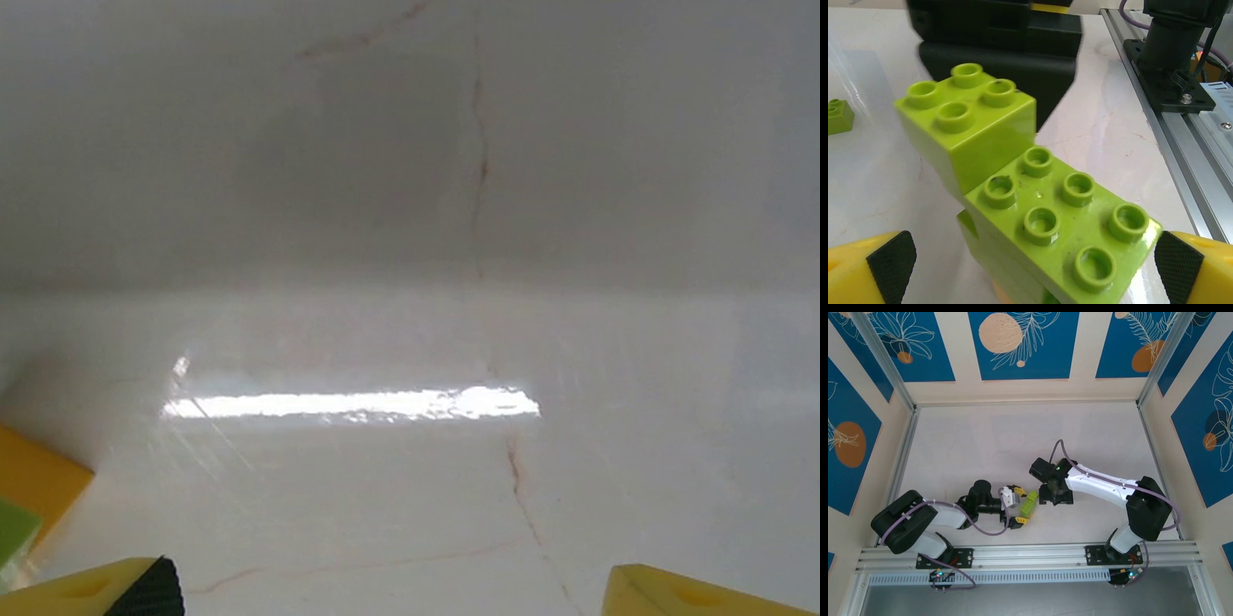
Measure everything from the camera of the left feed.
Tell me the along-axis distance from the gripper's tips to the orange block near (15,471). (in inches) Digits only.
2.2

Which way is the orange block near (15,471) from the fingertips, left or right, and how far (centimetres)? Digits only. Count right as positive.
-9.3

